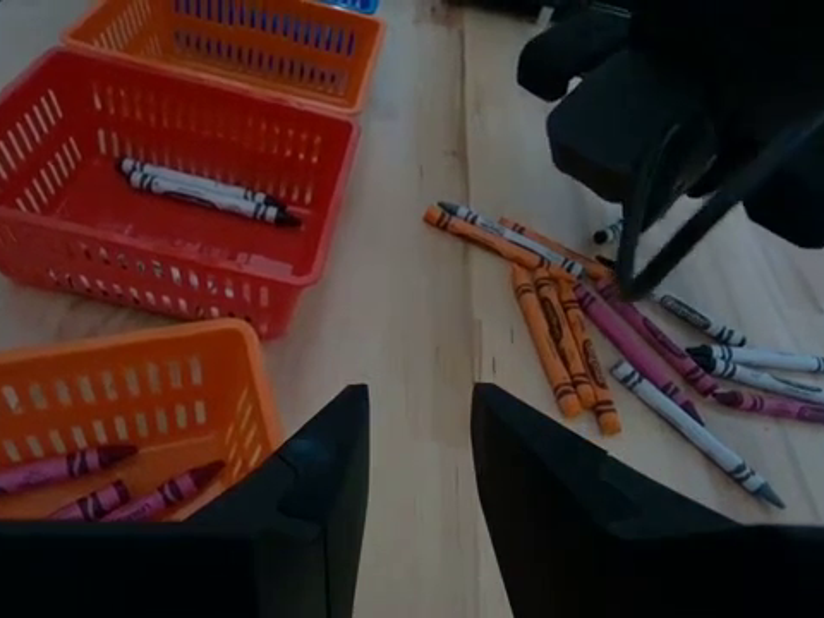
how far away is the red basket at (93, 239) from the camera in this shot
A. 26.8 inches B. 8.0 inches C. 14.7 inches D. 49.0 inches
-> B
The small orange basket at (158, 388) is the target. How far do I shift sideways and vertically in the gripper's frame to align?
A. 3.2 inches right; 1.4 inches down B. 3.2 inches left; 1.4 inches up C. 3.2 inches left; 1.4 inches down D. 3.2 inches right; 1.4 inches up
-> C
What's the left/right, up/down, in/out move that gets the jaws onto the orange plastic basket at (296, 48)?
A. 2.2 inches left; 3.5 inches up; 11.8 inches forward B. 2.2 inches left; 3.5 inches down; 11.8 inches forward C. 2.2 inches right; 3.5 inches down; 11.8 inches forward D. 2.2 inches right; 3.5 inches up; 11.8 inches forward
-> A
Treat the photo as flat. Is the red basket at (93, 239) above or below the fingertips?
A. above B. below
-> A
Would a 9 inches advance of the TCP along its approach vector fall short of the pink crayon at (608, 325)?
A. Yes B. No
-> B
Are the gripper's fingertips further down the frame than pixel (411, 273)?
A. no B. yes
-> B
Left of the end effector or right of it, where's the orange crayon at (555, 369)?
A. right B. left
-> A
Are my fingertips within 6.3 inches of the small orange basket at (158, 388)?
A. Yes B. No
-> A
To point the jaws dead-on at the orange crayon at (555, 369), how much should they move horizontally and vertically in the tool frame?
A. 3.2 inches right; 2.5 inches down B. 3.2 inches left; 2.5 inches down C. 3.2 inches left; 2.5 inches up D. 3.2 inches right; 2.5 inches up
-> A
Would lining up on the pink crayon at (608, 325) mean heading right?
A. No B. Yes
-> B
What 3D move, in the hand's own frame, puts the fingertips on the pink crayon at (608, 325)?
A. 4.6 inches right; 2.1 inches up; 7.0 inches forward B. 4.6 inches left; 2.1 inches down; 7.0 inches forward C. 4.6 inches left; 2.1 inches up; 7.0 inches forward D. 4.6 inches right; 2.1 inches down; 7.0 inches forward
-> D
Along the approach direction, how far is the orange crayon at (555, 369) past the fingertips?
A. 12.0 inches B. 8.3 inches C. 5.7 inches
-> C
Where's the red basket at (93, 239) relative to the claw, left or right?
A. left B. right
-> A
